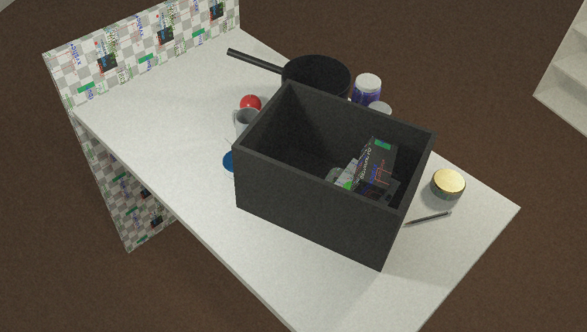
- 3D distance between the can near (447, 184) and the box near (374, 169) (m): 0.27
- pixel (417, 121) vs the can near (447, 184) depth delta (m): 1.36
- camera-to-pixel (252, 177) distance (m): 1.06
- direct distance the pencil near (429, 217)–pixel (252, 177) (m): 0.45
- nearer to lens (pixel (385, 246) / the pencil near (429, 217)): pixel (385, 246)
